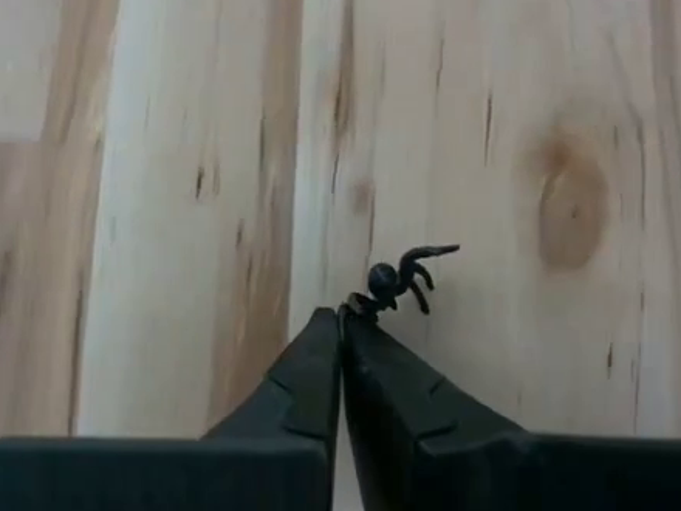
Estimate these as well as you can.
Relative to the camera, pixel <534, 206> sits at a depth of 10.6 cm.
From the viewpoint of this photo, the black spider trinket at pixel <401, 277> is 10.2 cm away.
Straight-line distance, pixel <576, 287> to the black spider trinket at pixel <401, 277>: 3.6 cm.
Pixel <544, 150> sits 10.7 cm from the camera.
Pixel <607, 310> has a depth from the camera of 10.7 cm.
